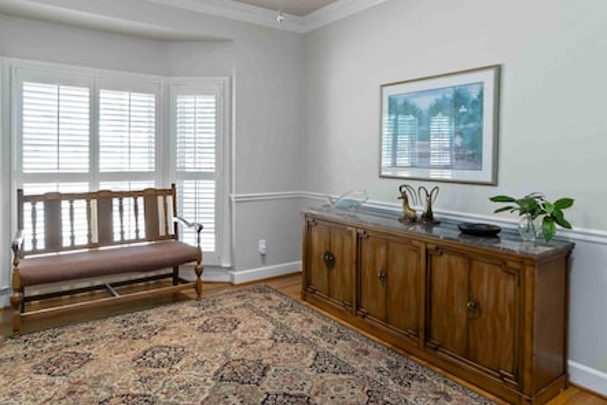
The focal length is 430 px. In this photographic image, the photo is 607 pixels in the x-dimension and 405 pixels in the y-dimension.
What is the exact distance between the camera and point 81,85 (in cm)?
401

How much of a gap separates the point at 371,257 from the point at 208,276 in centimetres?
208

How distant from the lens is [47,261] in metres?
3.33

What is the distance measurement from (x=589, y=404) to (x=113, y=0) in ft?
14.7

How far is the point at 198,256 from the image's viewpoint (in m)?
3.97

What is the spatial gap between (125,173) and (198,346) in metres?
2.14

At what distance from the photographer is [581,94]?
256 cm

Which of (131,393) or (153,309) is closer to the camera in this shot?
(131,393)

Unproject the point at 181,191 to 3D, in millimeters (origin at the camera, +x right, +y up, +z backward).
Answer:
(-1304, 123, -4552)

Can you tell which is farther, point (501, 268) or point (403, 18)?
point (403, 18)

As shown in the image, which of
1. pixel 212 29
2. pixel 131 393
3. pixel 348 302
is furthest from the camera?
pixel 212 29

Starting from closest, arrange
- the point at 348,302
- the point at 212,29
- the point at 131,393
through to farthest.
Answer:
the point at 131,393
the point at 348,302
the point at 212,29

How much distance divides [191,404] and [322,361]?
0.88m

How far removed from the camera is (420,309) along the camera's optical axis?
9.58 feet

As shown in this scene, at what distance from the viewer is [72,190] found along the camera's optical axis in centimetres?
405

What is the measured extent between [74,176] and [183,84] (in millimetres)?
1425

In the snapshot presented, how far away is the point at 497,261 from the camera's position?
247 cm

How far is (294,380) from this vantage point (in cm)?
258

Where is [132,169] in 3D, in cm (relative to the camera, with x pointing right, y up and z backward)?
(-176, 34, -436)

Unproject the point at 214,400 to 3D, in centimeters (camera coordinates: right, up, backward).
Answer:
(-48, -107, -236)

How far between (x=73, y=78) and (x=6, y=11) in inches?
28.5

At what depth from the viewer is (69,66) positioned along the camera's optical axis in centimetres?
392

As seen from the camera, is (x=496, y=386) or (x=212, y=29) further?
(x=212, y=29)
